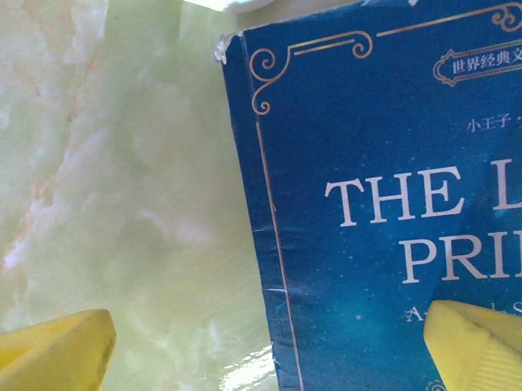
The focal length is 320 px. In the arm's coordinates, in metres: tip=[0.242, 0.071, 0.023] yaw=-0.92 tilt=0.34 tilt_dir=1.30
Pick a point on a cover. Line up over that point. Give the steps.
Cover: pixel (383, 204)
Spot straight below the gripper: (274, 307)
Offset right in the picture ≈ 0.031 m
Offset up in the picture ≈ 0.034 m
Picture right, in the arm's axes = (cos(yaw), sin(yaw)) = (cos(-0.92), sin(-0.92)) = (0.606, -0.796)
Picture up, in the arm's axes = (-sin(yaw), cos(yaw)) = (0.796, 0.606)
Move = offset right * picture right + offset up * picture up = 0.031 * (0.606, -0.796) + 0.034 * (0.796, 0.606) = (0.046, -0.004) m
New position = tip + move = (0.242, 0.071) + (0.046, -0.004) = (0.288, 0.067) m
Length of the move = sqrt(0.046^2 + (-0.004)^2) = 0.046 m
Already lined up (within 0.02 m)? 0.046 >= 0.02, so no
